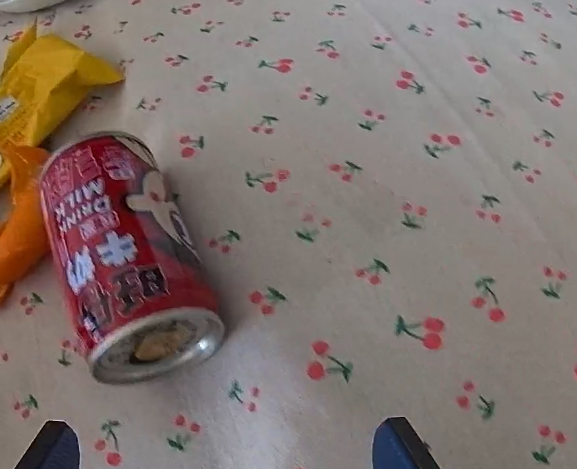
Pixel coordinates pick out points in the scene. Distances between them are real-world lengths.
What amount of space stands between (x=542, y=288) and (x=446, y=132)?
82mm

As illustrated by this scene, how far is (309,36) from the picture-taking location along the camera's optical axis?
24.6 cm

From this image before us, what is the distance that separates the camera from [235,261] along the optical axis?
17.8cm

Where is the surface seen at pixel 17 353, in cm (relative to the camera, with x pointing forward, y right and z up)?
(17.7, -11.8, -5.0)

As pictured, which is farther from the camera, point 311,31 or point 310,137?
point 311,31

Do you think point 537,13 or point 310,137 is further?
point 537,13

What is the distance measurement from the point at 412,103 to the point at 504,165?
0.171 ft

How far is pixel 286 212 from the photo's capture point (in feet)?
0.614

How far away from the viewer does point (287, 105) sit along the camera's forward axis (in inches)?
8.62

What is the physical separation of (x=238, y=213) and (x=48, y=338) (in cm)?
9.8

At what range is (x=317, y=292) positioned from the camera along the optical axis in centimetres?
16.8

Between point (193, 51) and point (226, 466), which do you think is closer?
point (226, 466)

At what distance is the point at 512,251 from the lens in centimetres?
17.1

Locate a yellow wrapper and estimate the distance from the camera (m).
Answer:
(36, 91), 0.237 m

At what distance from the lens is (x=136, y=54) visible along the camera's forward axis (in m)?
0.254

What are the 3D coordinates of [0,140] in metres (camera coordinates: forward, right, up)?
(0.227, -0.159, 0.057)

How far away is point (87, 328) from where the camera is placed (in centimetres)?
13.4

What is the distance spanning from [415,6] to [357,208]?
157mm
